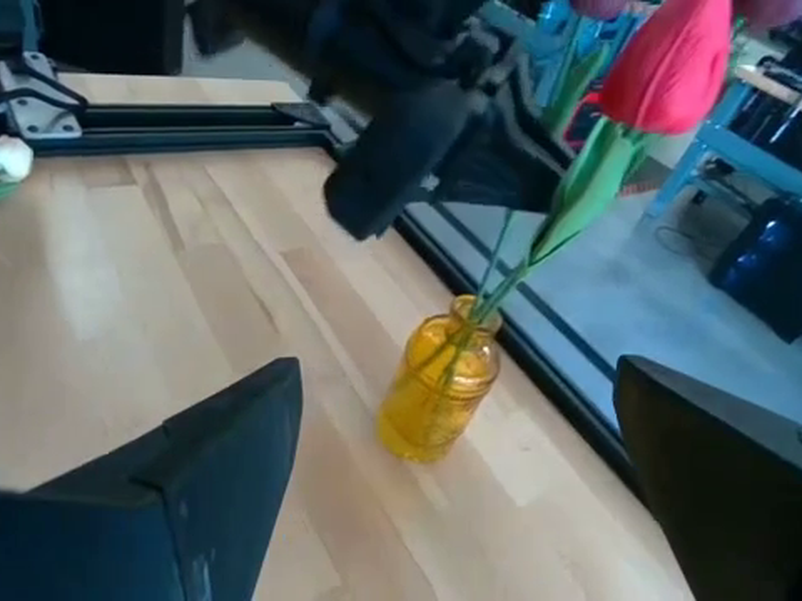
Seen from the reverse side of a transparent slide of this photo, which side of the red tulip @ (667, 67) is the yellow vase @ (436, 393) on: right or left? right
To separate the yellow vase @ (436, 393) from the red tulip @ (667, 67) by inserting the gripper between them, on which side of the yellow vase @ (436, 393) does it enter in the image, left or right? right
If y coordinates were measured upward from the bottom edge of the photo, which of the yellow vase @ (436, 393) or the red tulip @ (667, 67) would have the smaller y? the yellow vase
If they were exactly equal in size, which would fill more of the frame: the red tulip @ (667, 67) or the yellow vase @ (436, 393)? the red tulip
